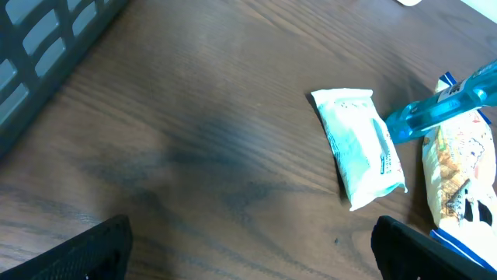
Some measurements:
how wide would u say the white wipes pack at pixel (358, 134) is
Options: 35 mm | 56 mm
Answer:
56 mm
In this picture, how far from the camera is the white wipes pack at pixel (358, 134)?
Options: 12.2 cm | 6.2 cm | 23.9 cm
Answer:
23.9 cm
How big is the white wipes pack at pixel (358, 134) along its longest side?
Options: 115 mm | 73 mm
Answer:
115 mm
